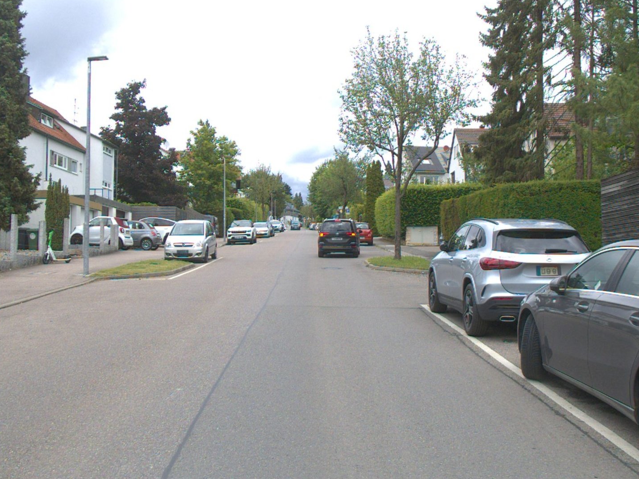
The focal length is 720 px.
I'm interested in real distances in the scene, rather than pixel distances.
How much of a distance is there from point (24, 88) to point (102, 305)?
14994 mm

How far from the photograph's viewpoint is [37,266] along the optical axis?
23112 millimetres

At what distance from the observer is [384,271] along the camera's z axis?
2257 cm

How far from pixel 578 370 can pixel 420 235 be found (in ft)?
133

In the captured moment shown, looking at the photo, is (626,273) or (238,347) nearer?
(626,273)

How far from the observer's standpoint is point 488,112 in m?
28.6

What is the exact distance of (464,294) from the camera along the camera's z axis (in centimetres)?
1081

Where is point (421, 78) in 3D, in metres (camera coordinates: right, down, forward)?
(3.56, -5.38, 25.16)

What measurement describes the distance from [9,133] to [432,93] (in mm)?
14505

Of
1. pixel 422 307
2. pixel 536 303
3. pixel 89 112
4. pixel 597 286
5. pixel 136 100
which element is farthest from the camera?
pixel 136 100

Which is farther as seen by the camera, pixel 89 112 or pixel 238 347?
pixel 89 112

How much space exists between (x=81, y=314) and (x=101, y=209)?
2876cm

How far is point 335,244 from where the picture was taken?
101ft

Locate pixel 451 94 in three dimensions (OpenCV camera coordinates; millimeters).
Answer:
(4440, -4668, 24280)

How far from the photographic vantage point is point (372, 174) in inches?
2981

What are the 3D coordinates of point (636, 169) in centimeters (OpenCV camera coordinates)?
(598, -125, 1364)

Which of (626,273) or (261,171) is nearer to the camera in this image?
(626,273)

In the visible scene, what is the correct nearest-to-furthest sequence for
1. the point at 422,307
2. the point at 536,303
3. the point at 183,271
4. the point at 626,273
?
the point at 626,273, the point at 536,303, the point at 422,307, the point at 183,271

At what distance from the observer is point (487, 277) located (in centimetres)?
970

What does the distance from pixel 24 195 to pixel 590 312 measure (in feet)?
75.5

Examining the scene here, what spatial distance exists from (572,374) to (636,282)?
1.48 m

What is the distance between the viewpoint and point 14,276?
64.9 ft

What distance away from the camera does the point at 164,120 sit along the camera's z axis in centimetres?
6558
